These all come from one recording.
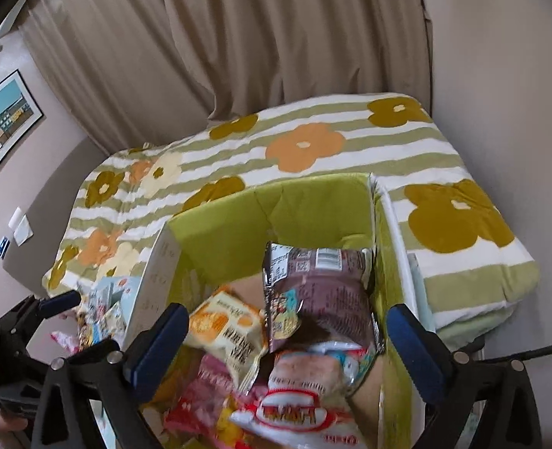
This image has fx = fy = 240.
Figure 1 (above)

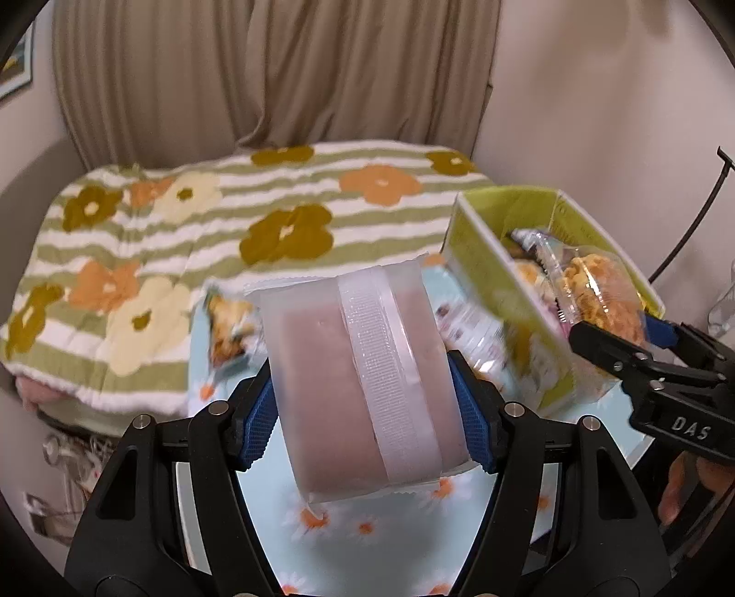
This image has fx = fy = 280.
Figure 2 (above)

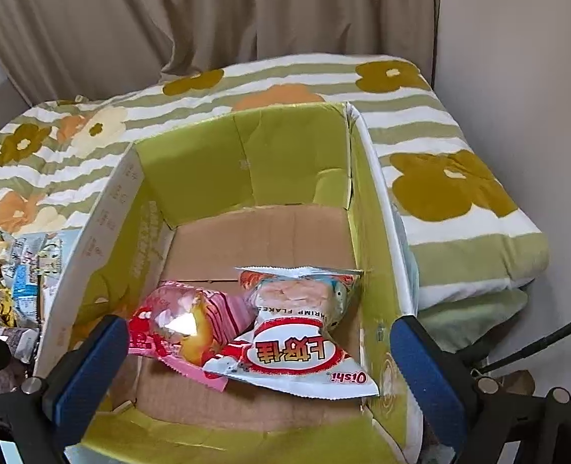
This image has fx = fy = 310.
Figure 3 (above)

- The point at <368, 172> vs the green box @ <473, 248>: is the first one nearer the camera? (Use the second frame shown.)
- No
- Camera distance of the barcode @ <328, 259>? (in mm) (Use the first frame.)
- It's roughly 201mm from the lens.
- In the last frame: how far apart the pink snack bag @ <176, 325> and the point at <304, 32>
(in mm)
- Looks like 1160mm.
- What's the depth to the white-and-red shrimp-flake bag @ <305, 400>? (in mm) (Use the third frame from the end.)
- Looks like 126mm.
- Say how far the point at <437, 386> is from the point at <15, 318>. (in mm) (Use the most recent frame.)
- 401mm or so.
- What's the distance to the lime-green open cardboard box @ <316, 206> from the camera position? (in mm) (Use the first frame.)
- It's 224mm away.
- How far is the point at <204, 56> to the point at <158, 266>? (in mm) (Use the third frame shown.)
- It's about 1087mm.
